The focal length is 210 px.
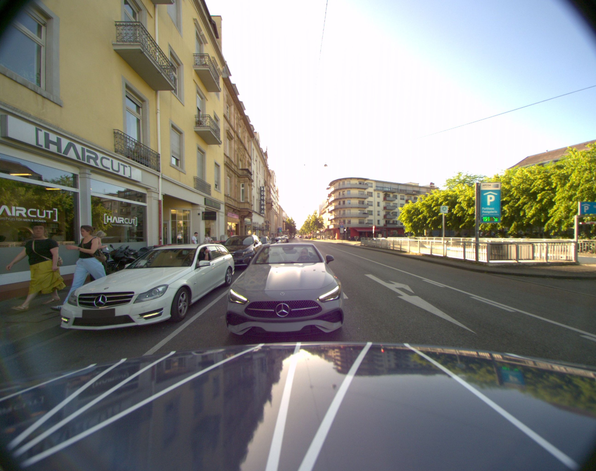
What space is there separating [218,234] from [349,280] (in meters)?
13.7

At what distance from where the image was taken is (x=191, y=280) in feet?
14.8

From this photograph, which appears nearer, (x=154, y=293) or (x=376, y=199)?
(x=154, y=293)

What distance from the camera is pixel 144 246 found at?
9514 millimetres

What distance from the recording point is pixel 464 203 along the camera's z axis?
962 inches

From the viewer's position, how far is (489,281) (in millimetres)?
7650

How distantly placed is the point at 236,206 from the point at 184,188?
1042 centimetres

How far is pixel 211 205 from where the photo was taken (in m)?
16.0

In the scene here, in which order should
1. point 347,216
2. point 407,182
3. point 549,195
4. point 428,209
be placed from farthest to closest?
1. point 407,182
2. point 347,216
3. point 428,209
4. point 549,195

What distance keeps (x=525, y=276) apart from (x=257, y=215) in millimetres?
31271

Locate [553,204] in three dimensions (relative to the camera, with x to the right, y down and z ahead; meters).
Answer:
(19.68, -2.59, 16.21)

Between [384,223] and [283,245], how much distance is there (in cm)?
4503

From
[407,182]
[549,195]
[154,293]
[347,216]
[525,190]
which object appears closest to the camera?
[154,293]

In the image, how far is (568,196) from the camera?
14263mm

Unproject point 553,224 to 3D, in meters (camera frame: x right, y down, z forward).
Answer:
(19.60, -1.01, 16.13)

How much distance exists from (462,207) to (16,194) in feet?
116

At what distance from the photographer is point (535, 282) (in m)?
7.37

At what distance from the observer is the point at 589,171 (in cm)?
1451

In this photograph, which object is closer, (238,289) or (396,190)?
(238,289)

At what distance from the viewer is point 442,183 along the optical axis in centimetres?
4452

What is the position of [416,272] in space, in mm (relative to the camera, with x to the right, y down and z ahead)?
(5228, 1548, 9355)

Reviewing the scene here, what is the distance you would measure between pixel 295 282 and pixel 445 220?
102ft
